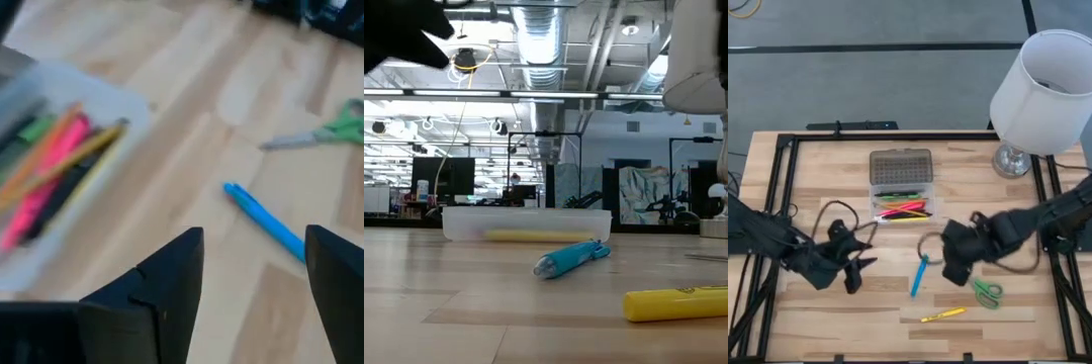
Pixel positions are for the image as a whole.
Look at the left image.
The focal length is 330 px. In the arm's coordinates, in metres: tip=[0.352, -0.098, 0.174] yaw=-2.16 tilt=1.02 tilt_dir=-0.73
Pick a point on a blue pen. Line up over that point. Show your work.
Blue pen: pixel (270, 224)
Spot straight below the gripper: (188, 351)
Gap right in the image ≈ 0.068 m
Gap up in the image ≈ 0.112 m
Image right, in the arm's axes = (cos(yaw), sin(yaw)) = (cos(-2.16), sin(-2.16)) = (-0.556, -0.831)
Image up, in the arm's axes = (-sin(yaw), cos(yaw)) = (0.831, -0.556)
Move = gap right × image right + gap up × image up = 0.068 × (-0.556, -0.831) + 0.112 × (0.831, -0.556) = (0.055, -0.119) m
Target = tip + move = (0.352, -0.098) + (0.055, -0.119) = (0.407, -0.217) m
Length of the move = √(0.055² + (-0.119)²) = 0.131 m
Lined up before moving (within 0.02 m)? 0.131 ≥ 0.02, so no
